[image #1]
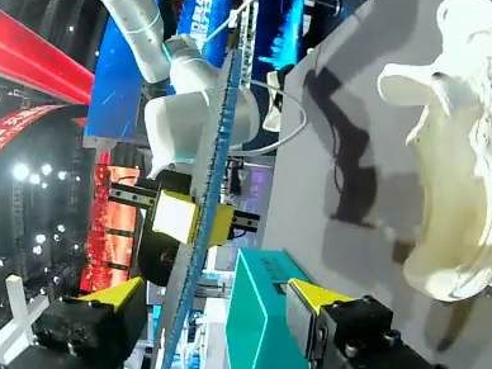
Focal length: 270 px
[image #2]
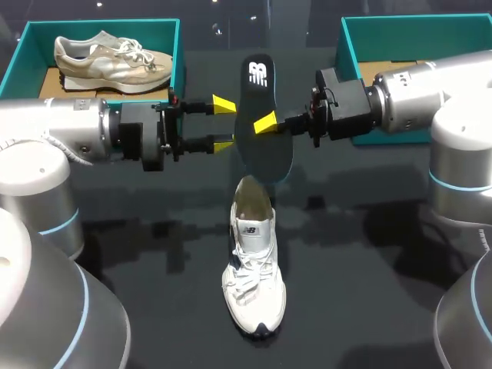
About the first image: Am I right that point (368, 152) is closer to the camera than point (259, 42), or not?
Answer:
Yep
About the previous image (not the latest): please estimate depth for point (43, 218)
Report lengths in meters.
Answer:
~4.82 m
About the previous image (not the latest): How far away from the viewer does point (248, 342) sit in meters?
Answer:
~0.73 m
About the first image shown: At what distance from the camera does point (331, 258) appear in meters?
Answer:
~0.51 m
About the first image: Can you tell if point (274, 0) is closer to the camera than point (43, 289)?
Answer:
Yep
